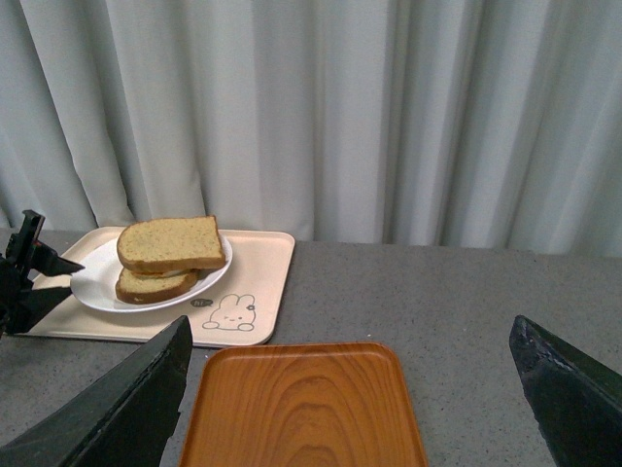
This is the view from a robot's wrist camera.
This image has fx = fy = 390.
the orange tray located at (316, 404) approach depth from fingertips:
185 mm
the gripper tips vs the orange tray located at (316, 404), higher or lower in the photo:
higher
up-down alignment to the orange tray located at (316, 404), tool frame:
down: 280 mm
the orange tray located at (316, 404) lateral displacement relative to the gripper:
left: 4 mm
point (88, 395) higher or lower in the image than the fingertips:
lower
